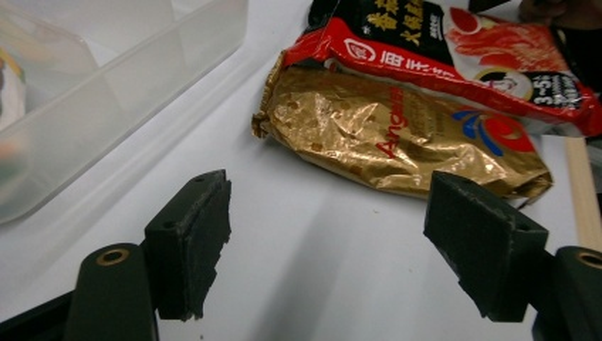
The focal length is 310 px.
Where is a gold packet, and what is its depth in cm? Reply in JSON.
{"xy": [379, 131], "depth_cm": 18.0}
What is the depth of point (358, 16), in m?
0.25
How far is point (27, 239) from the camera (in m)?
0.14
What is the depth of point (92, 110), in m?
0.15
